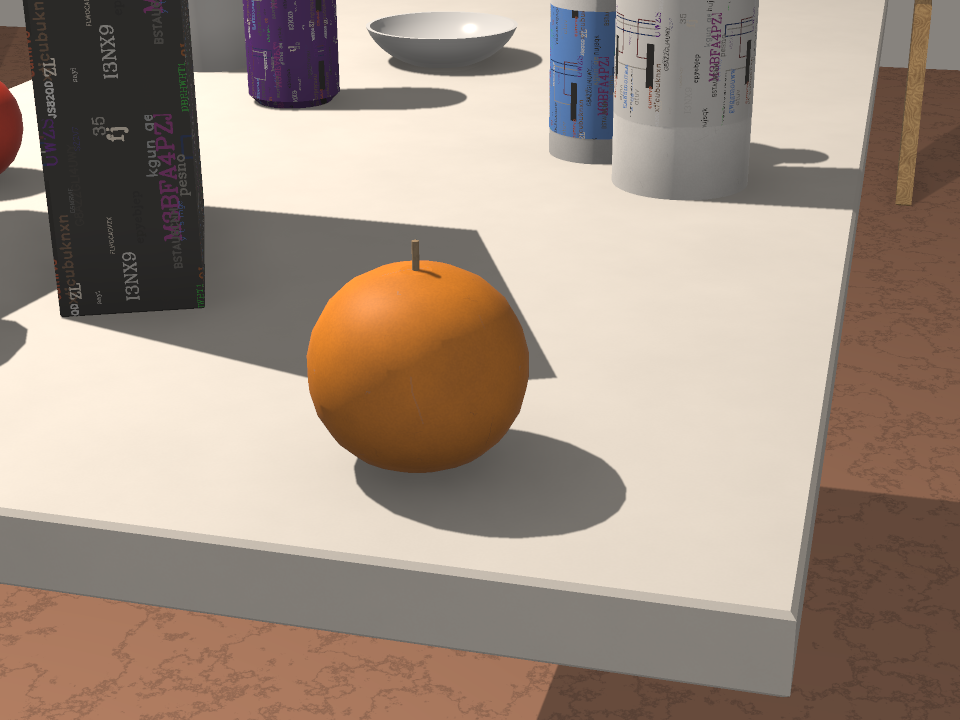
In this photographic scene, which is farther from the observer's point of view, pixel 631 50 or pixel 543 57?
pixel 543 57

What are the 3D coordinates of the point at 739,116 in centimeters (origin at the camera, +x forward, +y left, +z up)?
(82.5, -13.9, 13.0)

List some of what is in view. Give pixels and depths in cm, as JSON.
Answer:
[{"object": "bowl", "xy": [442, 27], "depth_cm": 121.2}]

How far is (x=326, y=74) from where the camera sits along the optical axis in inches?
40.58

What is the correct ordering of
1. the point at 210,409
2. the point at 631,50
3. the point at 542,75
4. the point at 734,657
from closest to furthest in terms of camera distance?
the point at 734,657
the point at 210,409
the point at 631,50
the point at 542,75

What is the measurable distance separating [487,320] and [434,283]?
0.071 ft

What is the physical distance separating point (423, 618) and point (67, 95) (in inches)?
11.43

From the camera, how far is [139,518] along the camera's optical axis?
50.4 centimetres

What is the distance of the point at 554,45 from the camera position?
891 millimetres

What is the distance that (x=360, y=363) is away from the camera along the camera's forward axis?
0.496m

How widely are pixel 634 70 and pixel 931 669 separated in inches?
49.86

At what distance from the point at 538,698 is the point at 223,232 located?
1.153 m

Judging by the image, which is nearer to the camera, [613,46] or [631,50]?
[631,50]

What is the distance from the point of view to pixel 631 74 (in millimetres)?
821

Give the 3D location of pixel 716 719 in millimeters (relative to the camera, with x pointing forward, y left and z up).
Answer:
(1780, -273, -416)

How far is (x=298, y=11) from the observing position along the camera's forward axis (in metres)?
1.004

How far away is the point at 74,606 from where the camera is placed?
201.7cm

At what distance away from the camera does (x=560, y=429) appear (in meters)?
0.565
